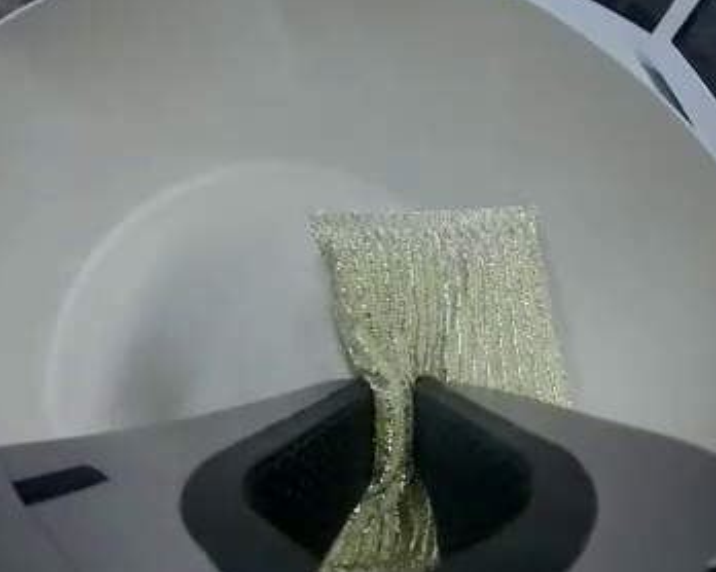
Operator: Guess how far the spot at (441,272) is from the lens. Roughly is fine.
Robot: Its depth is about 0.12m.
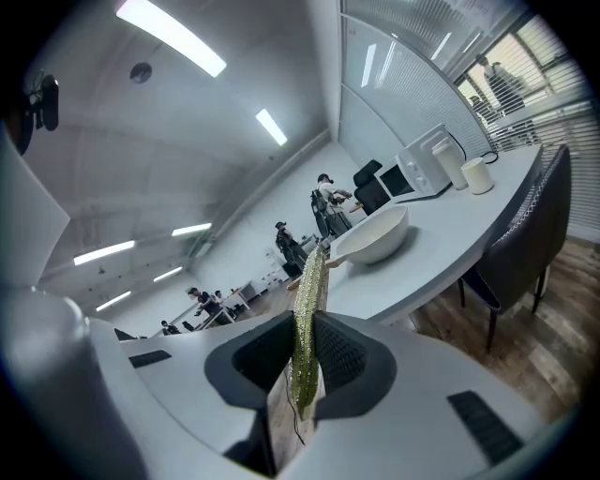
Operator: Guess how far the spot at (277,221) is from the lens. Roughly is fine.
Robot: Its depth is about 4.55m.
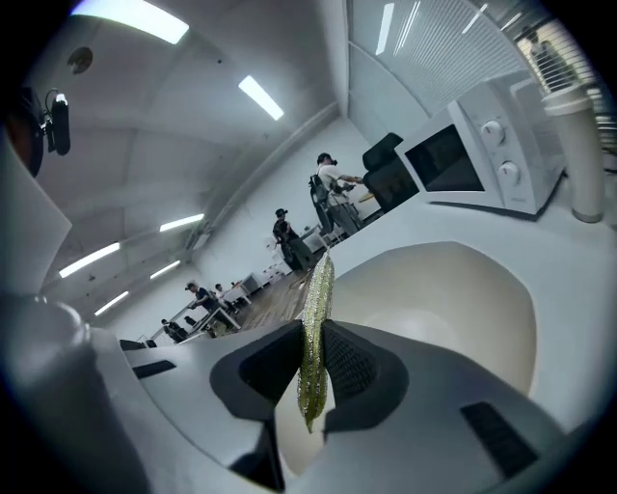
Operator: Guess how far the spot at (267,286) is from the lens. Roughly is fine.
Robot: Its depth is about 4.96m.
